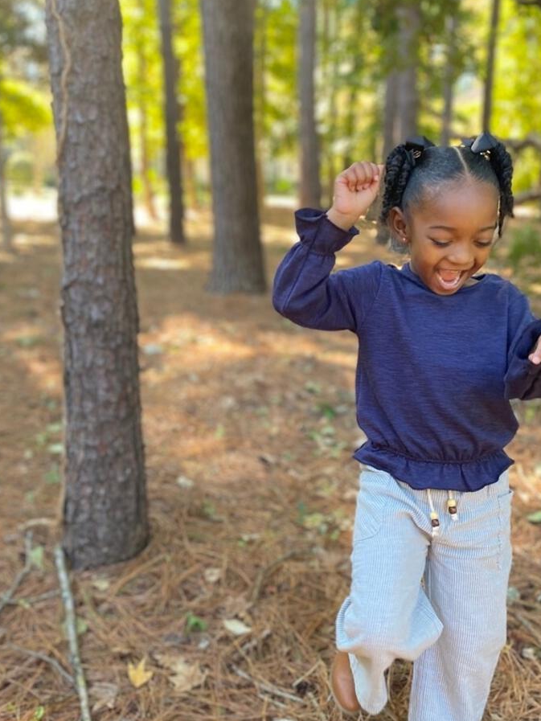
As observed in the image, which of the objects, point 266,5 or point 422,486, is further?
point 266,5

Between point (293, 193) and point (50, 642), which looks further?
point (293, 193)

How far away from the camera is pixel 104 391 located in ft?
9.68

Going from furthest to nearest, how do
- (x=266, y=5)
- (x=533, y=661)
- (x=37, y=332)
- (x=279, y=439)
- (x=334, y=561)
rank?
(x=266, y=5), (x=37, y=332), (x=279, y=439), (x=334, y=561), (x=533, y=661)

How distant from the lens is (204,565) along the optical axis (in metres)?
3.14

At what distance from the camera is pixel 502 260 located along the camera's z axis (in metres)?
8.16

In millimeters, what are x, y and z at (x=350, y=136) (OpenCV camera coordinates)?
(2117, -5943, 20207)

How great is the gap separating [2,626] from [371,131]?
15.8m

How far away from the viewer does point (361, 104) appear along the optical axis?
2317cm

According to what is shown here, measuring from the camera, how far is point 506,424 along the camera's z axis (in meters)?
1.92

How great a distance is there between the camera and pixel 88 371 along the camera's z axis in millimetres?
2926

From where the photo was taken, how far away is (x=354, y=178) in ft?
5.90

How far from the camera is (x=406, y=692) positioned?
7.80 ft

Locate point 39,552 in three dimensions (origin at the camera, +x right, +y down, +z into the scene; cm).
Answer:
(-101, 84, 325)

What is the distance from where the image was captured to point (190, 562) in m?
3.15

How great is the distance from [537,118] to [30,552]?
2431cm

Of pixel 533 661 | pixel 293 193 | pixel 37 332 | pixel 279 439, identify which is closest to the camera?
pixel 533 661

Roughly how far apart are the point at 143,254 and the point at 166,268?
2059 millimetres

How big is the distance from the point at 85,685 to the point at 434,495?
140 centimetres

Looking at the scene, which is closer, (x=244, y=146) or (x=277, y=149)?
(x=244, y=146)

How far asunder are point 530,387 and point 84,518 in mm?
1993

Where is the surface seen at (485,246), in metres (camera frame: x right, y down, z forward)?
(0.52, -0.28, 1.82)

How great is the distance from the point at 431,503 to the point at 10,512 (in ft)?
8.24
